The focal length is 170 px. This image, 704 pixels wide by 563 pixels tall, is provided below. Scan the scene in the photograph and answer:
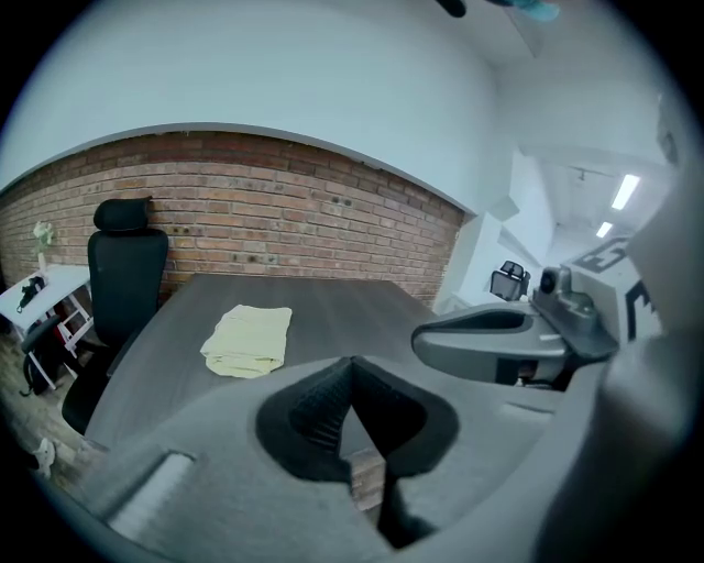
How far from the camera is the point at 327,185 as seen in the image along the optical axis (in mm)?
776

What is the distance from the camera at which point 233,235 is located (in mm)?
688

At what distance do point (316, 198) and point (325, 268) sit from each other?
1.268 feet

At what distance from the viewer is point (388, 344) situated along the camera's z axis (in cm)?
53.3

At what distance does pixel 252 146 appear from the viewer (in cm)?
56.8

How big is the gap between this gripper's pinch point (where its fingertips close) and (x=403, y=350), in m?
0.478

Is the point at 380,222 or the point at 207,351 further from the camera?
the point at 380,222

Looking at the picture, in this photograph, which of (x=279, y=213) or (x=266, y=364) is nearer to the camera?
(x=266, y=364)

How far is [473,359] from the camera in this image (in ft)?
0.268

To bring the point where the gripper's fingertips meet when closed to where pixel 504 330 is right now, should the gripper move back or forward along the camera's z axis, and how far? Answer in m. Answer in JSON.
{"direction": "back", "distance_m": 0.028}

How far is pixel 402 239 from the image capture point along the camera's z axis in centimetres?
108.7

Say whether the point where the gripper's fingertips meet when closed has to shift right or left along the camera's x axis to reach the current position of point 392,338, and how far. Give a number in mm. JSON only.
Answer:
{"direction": "right", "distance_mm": 136}

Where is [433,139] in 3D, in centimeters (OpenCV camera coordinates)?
(47.7, -81.1, 74.8)

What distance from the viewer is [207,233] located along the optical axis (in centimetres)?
62.9

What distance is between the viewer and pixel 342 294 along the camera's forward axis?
0.825 metres

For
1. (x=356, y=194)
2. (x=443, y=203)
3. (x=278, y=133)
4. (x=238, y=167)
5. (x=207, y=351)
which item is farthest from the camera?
(x=443, y=203)

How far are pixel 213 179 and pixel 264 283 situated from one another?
1.783 ft

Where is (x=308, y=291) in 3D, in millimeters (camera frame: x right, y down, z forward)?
(-206, 68, 769)

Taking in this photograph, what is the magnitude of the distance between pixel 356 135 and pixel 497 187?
1.187 meters

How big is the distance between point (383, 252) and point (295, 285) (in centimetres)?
58.9

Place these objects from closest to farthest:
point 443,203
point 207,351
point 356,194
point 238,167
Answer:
point 207,351 < point 238,167 < point 356,194 < point 443,203

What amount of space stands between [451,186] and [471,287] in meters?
0.941

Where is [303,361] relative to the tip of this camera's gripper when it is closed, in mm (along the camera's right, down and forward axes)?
(-137, 166, 290)

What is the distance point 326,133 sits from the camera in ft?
1.839

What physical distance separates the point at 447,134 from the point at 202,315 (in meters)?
1.530

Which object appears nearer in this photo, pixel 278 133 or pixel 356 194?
pixel 278 133

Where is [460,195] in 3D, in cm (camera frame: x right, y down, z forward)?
(76.2, -58.4, 98.6)
